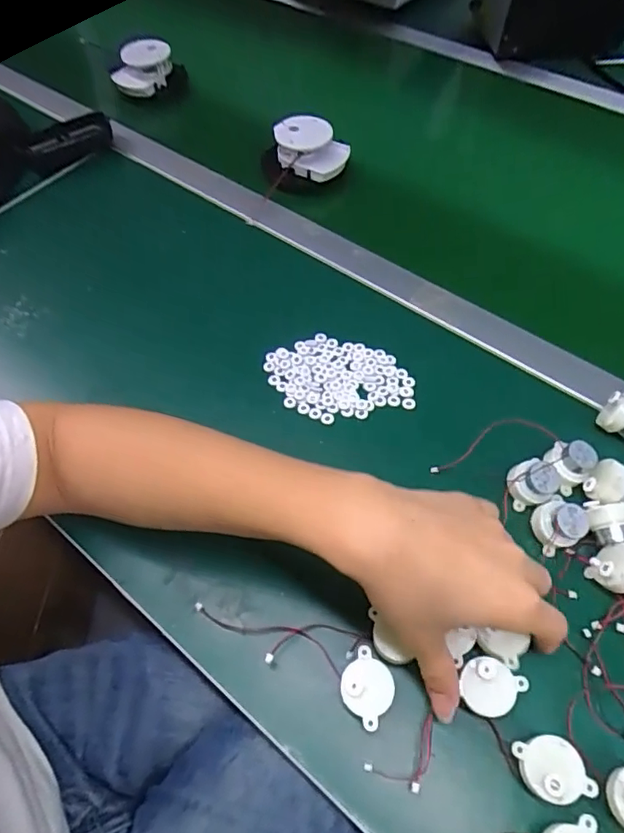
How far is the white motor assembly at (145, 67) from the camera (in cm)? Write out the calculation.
Opposite edges: (111, 72), (172, 72)
Real size ≈ 8.4 cm
Apparent size = 172 − 111 = 61 px
Focal length ≈ 540 px
Distance from the camera = focal length × real size ÷ apparent size = 540 × 8.4 ÷ 61 = 74.4 cm
